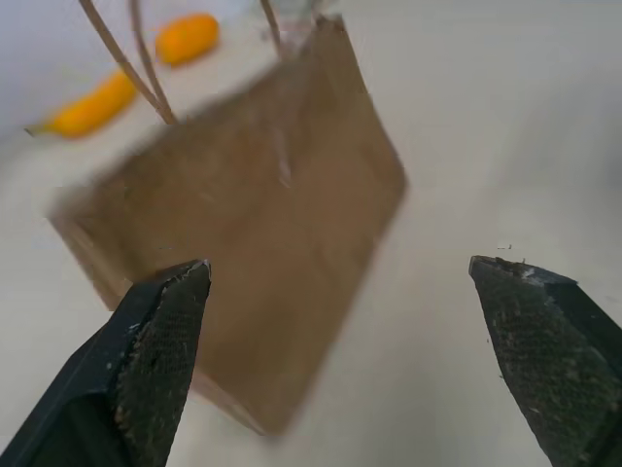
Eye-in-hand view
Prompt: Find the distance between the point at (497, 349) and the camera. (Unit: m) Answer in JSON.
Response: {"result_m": 0.089}

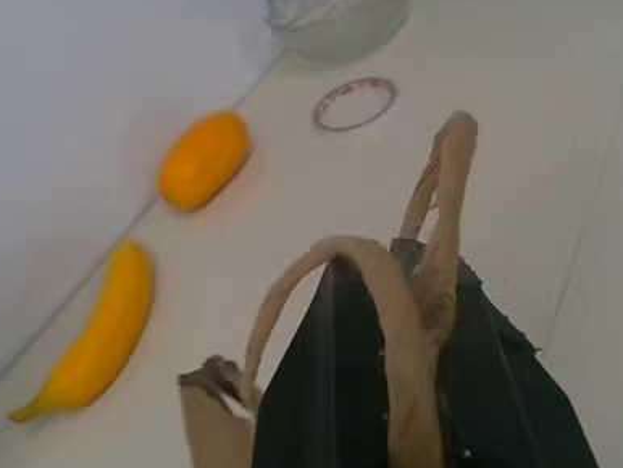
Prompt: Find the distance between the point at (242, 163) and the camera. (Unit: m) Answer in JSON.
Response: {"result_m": 0.645}

